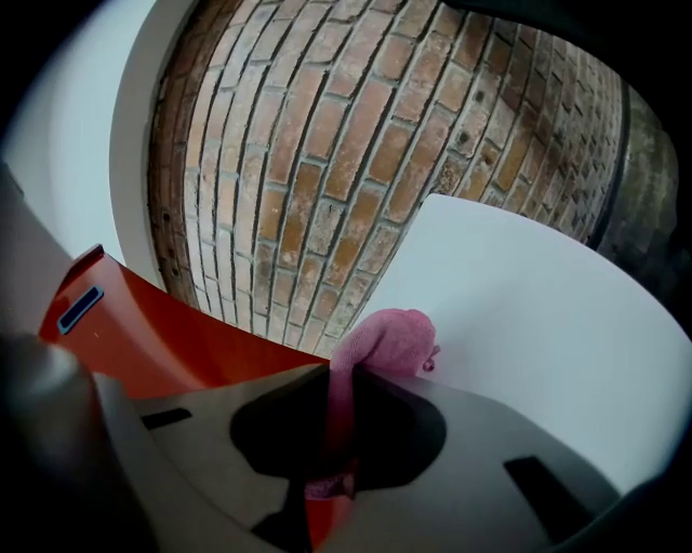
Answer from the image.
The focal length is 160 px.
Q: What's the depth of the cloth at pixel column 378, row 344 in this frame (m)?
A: Approximately 0.104 metres.
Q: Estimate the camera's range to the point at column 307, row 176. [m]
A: Approximately 0.267 metres.
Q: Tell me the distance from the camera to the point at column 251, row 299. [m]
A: Approximately 0.449 metres.
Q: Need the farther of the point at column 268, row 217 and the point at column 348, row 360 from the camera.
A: The point at column 268, row 217.
